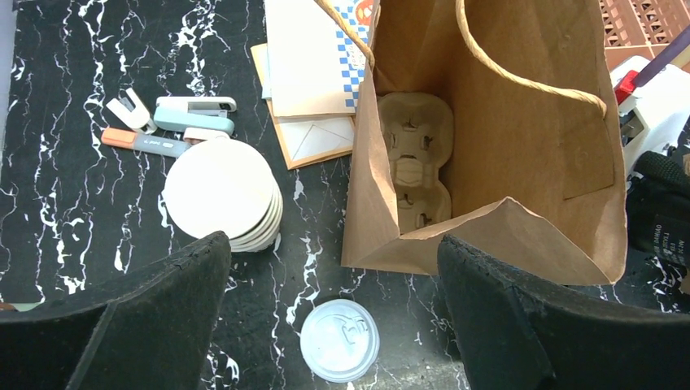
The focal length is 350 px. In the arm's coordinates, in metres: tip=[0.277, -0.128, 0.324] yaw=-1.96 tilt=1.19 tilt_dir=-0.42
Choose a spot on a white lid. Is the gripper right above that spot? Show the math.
White lid: at (338, 339)
Going straight down, the gripper lands at: (316, 286)
Gap right in the image: about 0.028 m
Gap up in the image: about -0.062 m
Image right, in the arm's axes = (cos(yaw), sin(yaw)) = (cos(-1.96), sin(-1.96)) = (-0.379, -0.925)
Image up, in the arm's axes = (-sin(yaw), cos(yaw)) = (0.925, -0.379)
Move = gap right * image right + gap up * image up = 0.028 * (-0.379, -0.925) + (-0.062) * (0.925, -0.379) = (-0.068, -0.002) m
Target = tip + move = (0.277, -0.128) + (-0.068, -0.002) = (0.209, -0.130) m
Length of the move = sqrt((-0.068)^2 + (-0.002)^2) = 0.068 m
Lined up (within 0.02 m)? 0.068 >= 0.02, so no
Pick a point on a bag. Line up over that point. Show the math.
Bag: at (533, 179)
Going straight down, the gripper lands at: (316, 286)
Gap right in the image: about 0.149 m
Gap up in the image: about 0.061 m
Image right, in the arm's axes = (cos(yaw), sin(yaw)) = (cos(-1.96), sin(-1.96)) = (-0.379, -0.925)
Image up, in the arm's axes = (-sin(yaw), cos(yaw)) = (0.925, -0.379)
Move = gap right * image right + gap up * image up = 0.149 * (-0.379, -0.925) + 0.061 * (0.925, -0.379) = (0.000, -0.161) m
Target = tip + move = (0.277, -0.128) + (0.000, -0.161) = (0.277, -0.289) m
Length of the move = sqrt(0.000^2 + (-0.161)^2) = 0.161 m
Already lined up (within 0.02 m)? 0.161 >= 0.02, so no
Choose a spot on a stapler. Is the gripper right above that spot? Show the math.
Stapler: at (183, 111)
Going straight down, the gripper lands at: (316, 286)
Gap right in the image: about -0.184 m
Gap up in the image: about 0.224 m
Image right, in the arm's axes = (cos(yaw), sin(yaw)) = (cos(-1.96), sin(-1.96)) = (-0.379, -0.925)
Image up, in the arm's axes = (-sin(yaw), cos(yaw)) = (0.925, -0.379)
Move = gap right * image right + gap up * image up = -0.184 * (-0.379, -0.925) + 0.224 * (0.925, -0.379) = (0.277, 0.085) m
Target = tip + move = (0.277, -0.128) + (0.277, 0.085) = (0.554, -0.043) m
Length of the move = sqrt(0.277^2 + 0.085^2) = 0.290 m
Lined up (within 0.02 m)? 0.290 >= 0.02, so no
